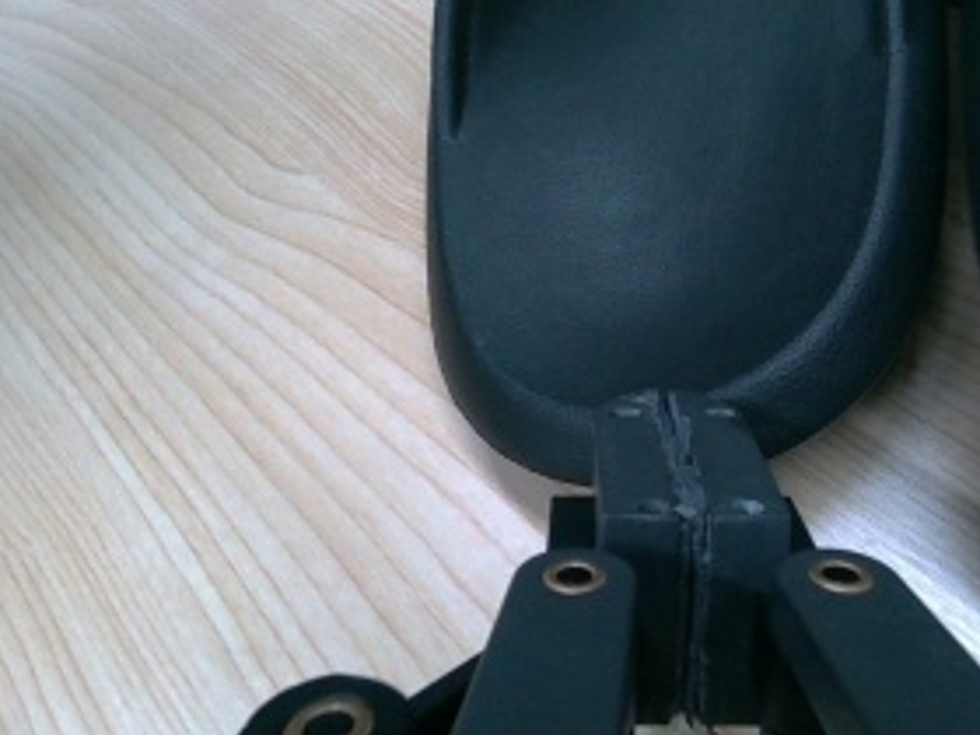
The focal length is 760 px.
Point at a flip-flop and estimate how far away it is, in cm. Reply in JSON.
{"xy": [687, 162], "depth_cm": 11.7}
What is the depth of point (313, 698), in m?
0.06
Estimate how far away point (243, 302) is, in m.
0.18
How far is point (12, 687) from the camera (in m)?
0.14
